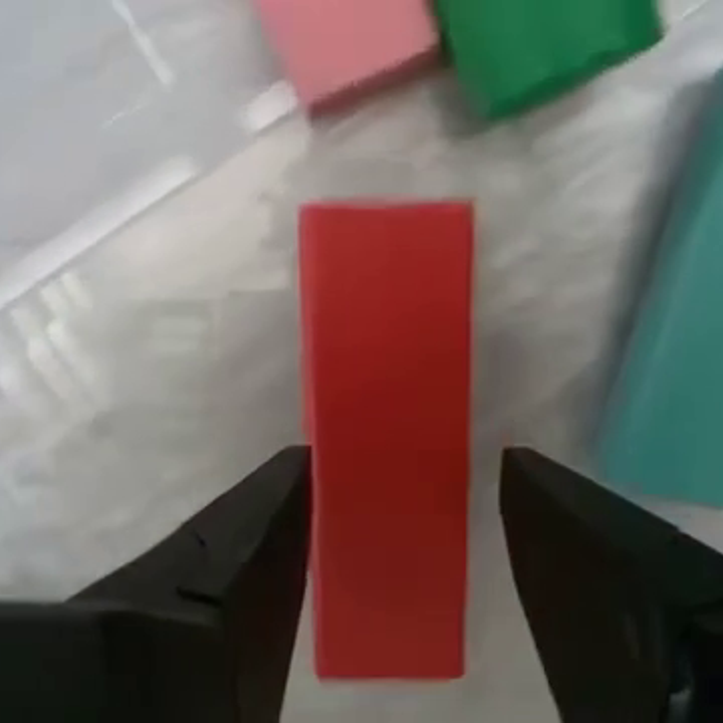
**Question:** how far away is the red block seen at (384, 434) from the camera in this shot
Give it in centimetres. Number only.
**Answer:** 11.1

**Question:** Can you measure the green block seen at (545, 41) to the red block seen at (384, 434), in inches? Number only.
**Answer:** 2.6

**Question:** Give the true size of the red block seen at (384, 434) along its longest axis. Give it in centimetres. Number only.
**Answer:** 8.7

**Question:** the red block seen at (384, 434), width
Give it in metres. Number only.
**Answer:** 0.027

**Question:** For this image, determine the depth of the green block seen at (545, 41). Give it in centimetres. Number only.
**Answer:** 9.4

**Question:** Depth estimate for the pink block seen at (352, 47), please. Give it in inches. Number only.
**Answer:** 4.0

